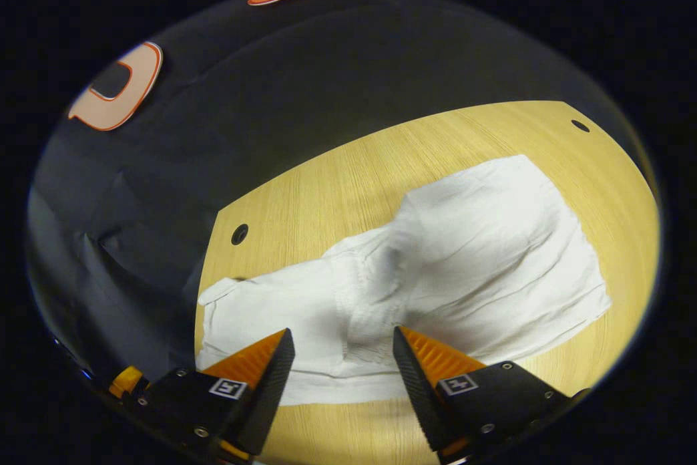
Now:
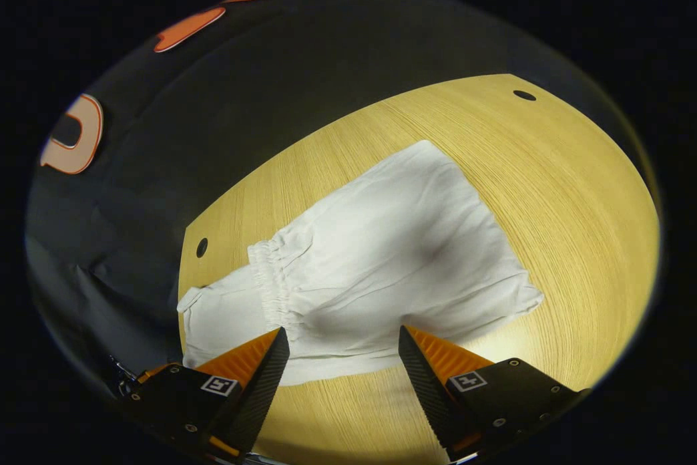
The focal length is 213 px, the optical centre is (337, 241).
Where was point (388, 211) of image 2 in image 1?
[496, 219]
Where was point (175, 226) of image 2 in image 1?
[208, 206]
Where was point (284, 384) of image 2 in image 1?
[343, 405]
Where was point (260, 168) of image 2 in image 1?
[322, 156]
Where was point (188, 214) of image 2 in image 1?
[225, 195]
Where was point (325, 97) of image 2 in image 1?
[408, 92]
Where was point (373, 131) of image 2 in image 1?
[458, 135]
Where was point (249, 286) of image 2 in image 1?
[310, 287]
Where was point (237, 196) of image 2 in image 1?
[292, 182]
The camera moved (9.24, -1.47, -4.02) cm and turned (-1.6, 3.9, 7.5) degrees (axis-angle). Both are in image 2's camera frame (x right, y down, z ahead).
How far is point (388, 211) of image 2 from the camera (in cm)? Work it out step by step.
In image 1: (496, 219)
Lens distortion: too large to triangulate
Depth ≈ 22.8 cm
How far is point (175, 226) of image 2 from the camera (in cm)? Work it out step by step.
In image 1: (208, 206)
Lens distortion: too large to triangulate
Depth ≈ 49.9 cm
